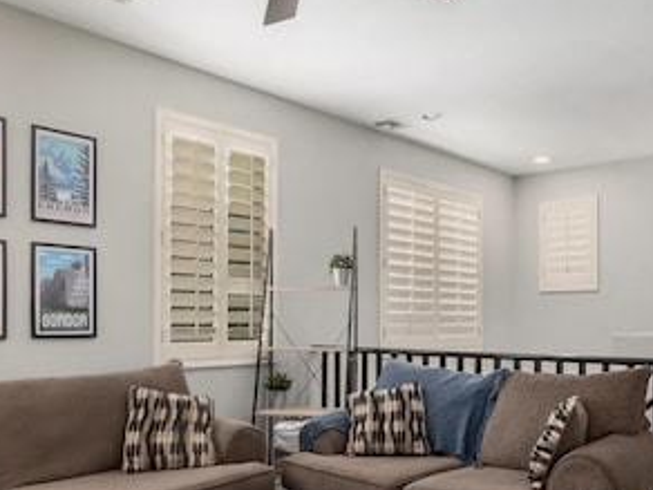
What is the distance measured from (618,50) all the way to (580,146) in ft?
7.34

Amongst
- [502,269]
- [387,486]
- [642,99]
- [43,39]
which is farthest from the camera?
[502,269]

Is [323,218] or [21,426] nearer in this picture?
[21,426]

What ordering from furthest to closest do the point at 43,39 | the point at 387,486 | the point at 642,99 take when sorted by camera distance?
the point at 642,99, the point at 43,39, the point at 387,486

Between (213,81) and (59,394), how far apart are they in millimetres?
2271

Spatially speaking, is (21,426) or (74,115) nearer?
(21,426)

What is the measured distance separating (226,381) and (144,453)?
1274 mm

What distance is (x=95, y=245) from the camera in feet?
13.3

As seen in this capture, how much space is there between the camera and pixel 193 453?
340 cm

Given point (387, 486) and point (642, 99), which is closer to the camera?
point (387, 486)

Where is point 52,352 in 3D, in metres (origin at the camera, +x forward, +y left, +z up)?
(3.84, 1.44, -0.58)

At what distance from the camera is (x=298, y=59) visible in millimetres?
4416

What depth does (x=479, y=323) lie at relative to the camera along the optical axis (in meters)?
6.86

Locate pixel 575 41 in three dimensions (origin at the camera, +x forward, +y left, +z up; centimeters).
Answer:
(402, -140, 112)

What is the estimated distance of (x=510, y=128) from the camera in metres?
5.77

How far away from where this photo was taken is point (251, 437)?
11.5 ft

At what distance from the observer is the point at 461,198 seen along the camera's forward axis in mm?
6766

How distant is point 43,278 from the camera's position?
12.6ft

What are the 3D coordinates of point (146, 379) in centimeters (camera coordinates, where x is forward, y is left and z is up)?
(373, 93, -71)

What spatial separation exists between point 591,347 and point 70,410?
5107 mm

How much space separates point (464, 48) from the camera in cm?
416

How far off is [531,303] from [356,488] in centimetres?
457

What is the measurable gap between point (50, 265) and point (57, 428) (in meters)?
0.94
